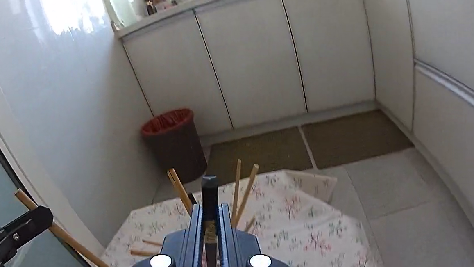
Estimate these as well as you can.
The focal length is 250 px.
Q: Quick check: width of the brown bin at (x=170, y=136)? Give it in centimetres.
A: About 22.2 cm
Q: Measure longest side of the brown bin at (x=170, y=136). Give it in centimetres.
A: About 36.0 cm
Q: Depth of the wooden chopstick at (x=22, y=197) from the viewer? Give it in centimetres.
A: About 15.5 cm
Q: Could you tell me how far apart the brown bin at (x=170, y=136) and the wooden chopstick at (x=22, y=197) really are? Give it in centimetres.
A: About 92.2 cm
